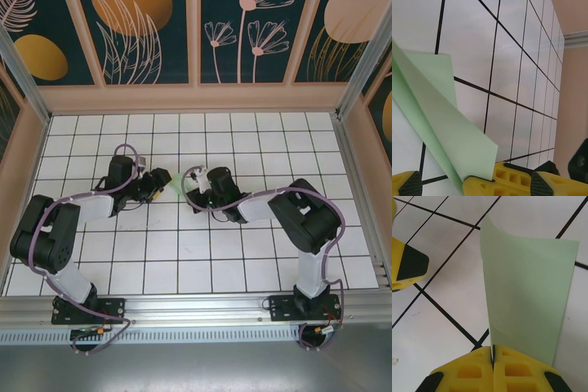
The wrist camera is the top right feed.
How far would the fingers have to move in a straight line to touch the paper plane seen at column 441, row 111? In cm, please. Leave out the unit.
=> 5
